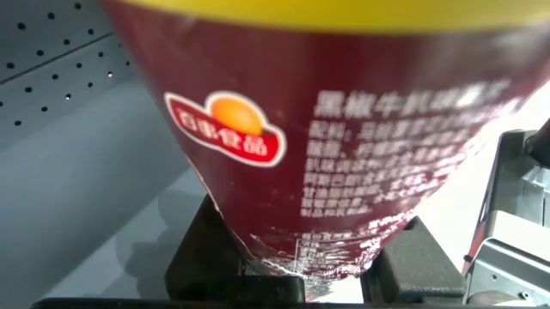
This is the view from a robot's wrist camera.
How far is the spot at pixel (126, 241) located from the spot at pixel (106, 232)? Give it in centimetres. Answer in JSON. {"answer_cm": 1.9}
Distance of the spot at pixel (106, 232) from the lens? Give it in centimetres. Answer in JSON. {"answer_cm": 21.5}
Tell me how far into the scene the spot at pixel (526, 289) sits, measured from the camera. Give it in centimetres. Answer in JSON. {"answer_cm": 32.0}
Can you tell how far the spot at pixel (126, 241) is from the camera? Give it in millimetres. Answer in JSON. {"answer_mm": 212}
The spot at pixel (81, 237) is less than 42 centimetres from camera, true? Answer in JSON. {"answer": true}
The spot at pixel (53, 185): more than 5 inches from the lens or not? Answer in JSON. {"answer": true}
